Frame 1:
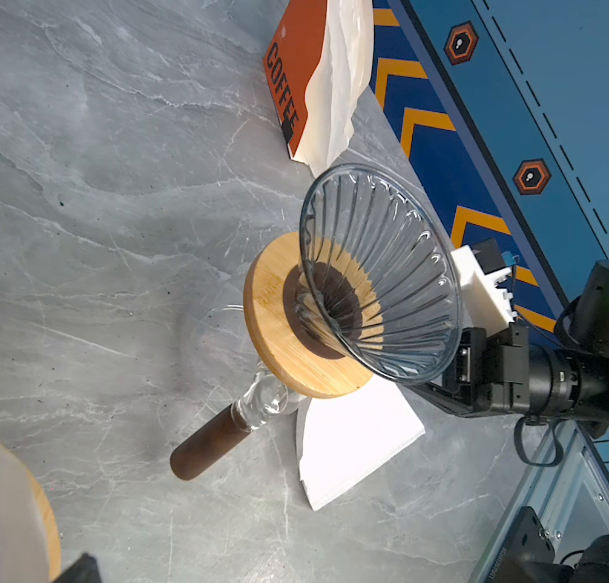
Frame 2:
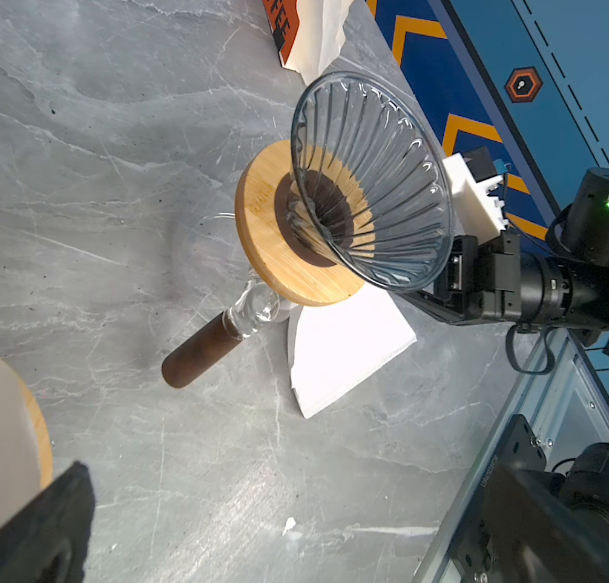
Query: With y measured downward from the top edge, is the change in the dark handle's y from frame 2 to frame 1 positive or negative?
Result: positive
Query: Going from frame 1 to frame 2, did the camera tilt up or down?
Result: down
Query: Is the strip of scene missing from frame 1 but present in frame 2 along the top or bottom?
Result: bottom
